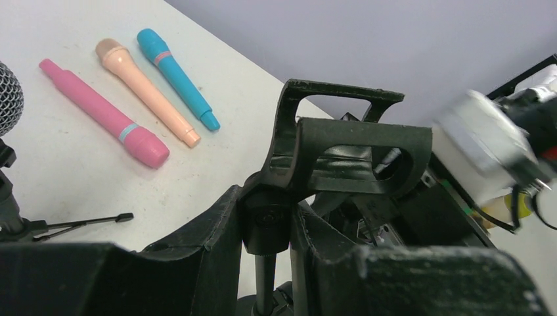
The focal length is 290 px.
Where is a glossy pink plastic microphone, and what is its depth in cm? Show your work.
Location: (146, 147)
Edge pixels: (39, 66), (164, 161)
Span in pixels = √((164 − 39)² + (161 − 66)²) = 157 px
Actual span ≈ 23.8 cm
Distance = focal length × actual span / span in pixels = 290 × 23.8 / 157 = 44.0 cm
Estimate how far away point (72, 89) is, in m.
0.426
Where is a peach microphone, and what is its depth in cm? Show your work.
Location: (115, 56)
Edge pixels: (99, 42), (199, 139)
Span in pixels = √((199 − 99)² + (139 − 42)²) = 139 px
Actual span ≈ 23.1 cm
Distance = focal length × actual span / span in pixels = 290 × 23.1 / 139 = 48.2 cm
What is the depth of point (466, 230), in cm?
18.6
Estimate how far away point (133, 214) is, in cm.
40.0
